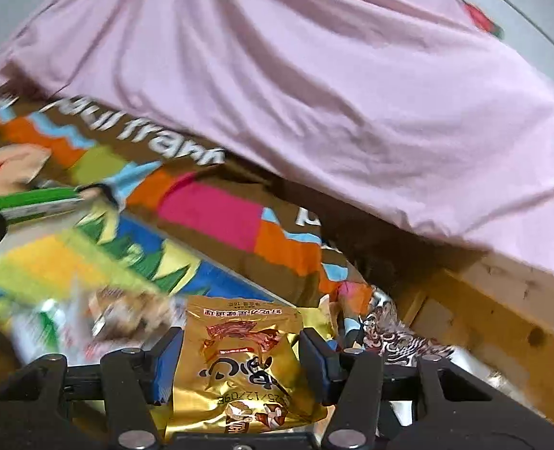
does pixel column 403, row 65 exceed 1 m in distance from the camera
No
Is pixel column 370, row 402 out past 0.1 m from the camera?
No
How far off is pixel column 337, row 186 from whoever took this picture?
0.615 m
